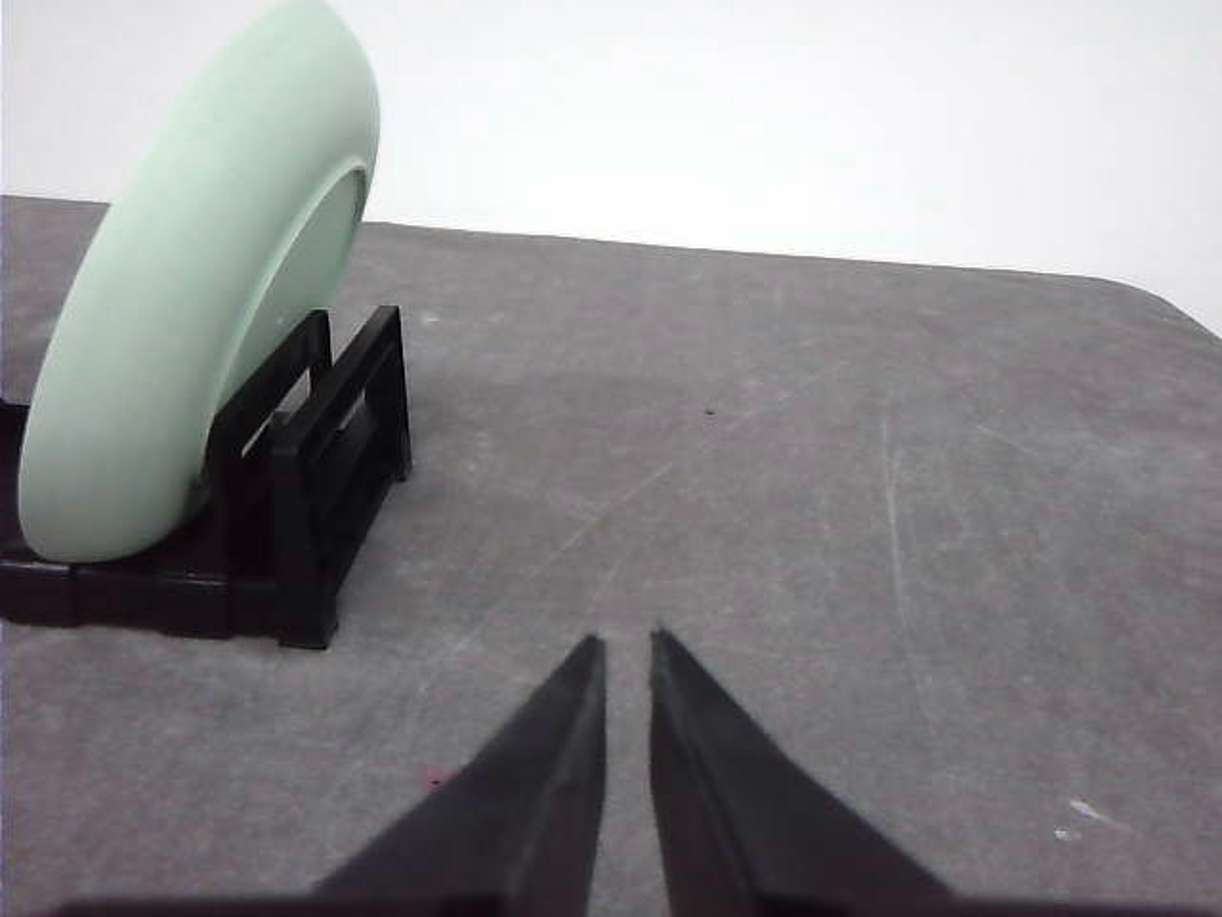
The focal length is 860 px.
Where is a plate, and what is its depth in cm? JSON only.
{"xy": [226, 234], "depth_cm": 21.9}
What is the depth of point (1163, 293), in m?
0.725
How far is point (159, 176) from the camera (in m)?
0.205
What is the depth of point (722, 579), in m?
0.341
